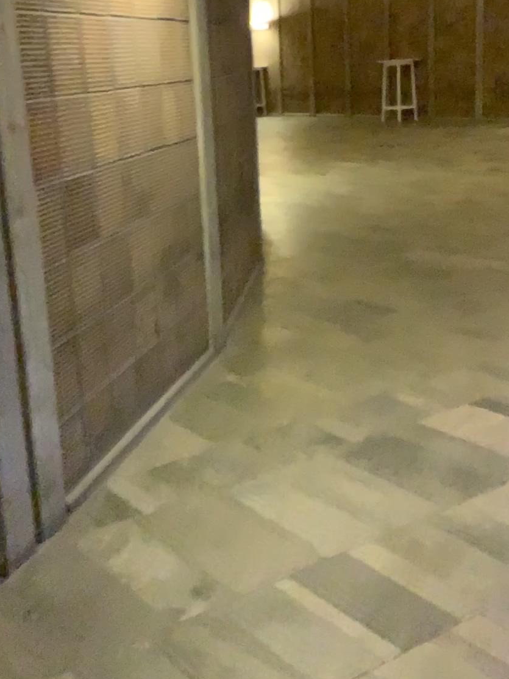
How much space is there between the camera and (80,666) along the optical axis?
2.40 metres

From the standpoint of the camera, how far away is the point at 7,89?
8.82ft

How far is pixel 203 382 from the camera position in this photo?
440cm

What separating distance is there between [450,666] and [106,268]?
181 cm

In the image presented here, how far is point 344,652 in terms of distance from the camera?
2402 millimetres

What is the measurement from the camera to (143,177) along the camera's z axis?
150 inches

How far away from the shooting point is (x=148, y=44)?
3847 millimetres

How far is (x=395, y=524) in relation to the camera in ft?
9.90

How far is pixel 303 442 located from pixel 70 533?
101cm

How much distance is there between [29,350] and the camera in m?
2.95

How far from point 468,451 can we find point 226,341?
171cm

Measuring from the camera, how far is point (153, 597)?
2.68 metres

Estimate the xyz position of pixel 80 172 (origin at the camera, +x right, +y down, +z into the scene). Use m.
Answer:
(-0.58, -0.55, 3.20)

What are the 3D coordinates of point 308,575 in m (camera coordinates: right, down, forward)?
(0.15, 0.65, 2.76)

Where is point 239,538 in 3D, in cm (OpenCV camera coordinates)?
(-4, 60, 299)
